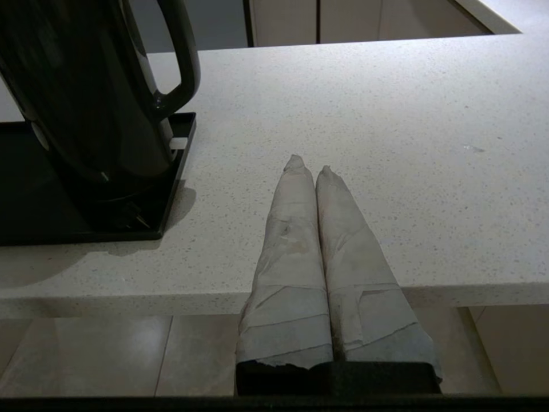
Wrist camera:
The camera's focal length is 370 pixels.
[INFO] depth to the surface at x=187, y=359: 113.8 cm.
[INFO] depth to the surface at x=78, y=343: 119.8 cm.
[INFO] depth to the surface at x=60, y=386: 110.6 cm.
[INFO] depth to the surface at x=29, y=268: 36.8 cm.
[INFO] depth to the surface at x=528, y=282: 31.0 cm.
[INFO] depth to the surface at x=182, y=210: 40.6 cm.
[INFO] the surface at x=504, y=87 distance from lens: 54.6 cm.
